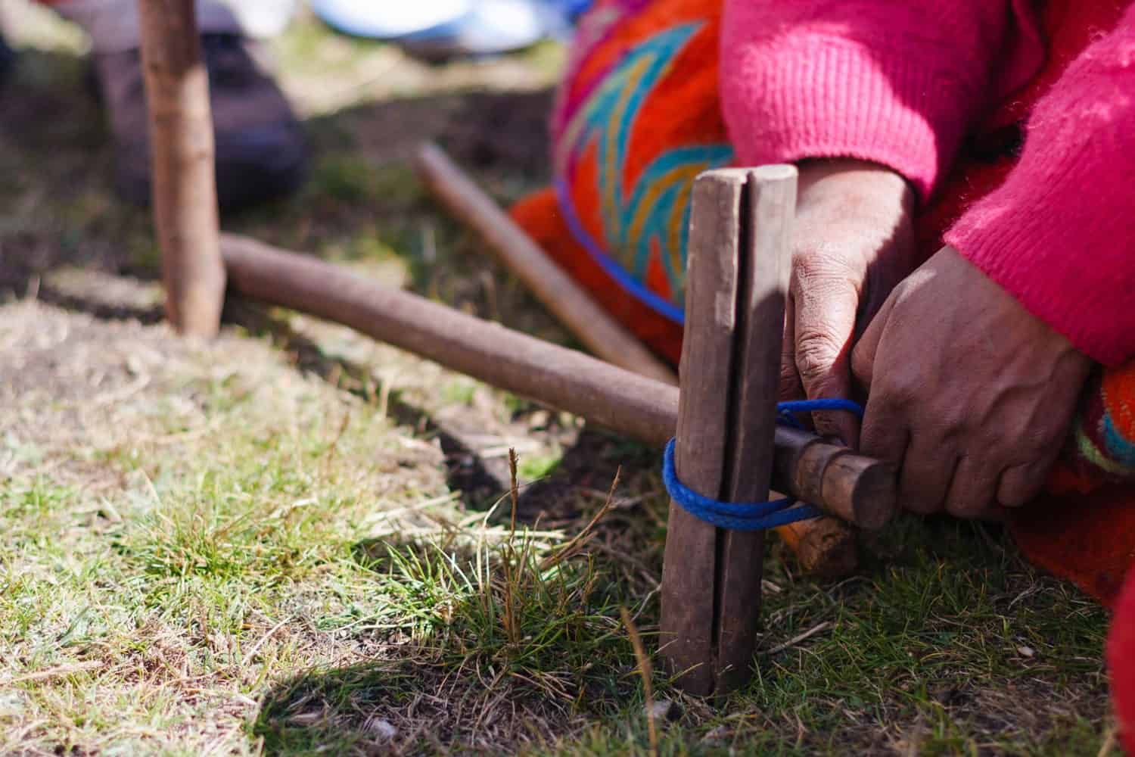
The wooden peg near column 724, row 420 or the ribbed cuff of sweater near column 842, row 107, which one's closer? wooden peg
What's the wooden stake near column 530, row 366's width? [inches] 1.2
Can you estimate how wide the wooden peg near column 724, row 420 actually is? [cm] 4.2
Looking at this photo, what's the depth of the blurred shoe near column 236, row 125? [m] 1.224
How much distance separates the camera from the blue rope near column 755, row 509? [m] 0.699
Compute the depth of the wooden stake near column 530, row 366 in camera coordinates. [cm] 89.0
